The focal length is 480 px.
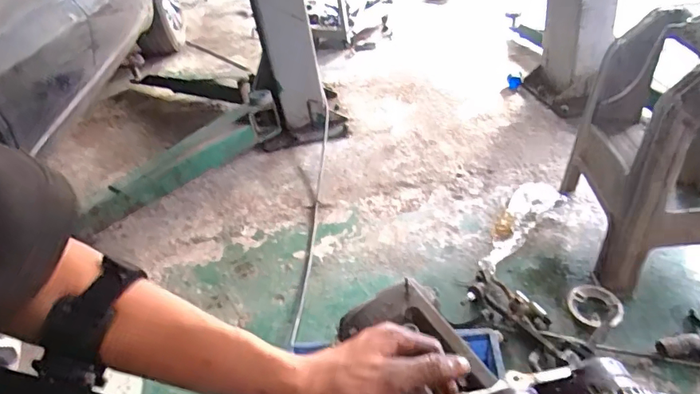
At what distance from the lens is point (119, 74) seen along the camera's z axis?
2.445 m

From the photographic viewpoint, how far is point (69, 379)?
345mm

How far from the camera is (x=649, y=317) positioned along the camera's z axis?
1.091 m

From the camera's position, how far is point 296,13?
171.7 cm

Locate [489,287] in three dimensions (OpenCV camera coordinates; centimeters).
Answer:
(35.5, 22.9, 119.2)

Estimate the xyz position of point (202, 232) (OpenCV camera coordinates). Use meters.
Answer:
(-0.454, 0.107, 1.559)

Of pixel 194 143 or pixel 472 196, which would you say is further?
pixel 194 143

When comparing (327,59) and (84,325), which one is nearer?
(84,325)

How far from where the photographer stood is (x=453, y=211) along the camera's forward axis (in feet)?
4.931

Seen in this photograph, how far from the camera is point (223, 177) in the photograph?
177.4 centimetres

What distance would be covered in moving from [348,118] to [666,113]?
4.329ft

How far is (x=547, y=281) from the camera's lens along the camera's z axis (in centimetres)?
120.8

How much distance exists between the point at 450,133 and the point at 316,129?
1.779 ft

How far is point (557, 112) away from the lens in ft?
6.386

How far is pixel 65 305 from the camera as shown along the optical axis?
0.339m

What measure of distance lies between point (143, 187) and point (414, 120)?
1.068 meters

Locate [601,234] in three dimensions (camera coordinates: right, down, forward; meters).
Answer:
(0.737, 0.112, 1.330)

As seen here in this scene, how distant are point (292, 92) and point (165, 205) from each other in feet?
2.020

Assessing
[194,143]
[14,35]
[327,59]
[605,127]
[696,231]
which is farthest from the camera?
[327,59]

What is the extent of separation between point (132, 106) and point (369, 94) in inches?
45.15

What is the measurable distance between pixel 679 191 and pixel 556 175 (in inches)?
15.41

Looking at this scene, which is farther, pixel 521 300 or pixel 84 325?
pixel 521 300

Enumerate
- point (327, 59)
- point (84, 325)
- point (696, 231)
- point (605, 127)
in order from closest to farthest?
point (84, 325) < point (696, 231) < point (605, 127) < point (327, 59)
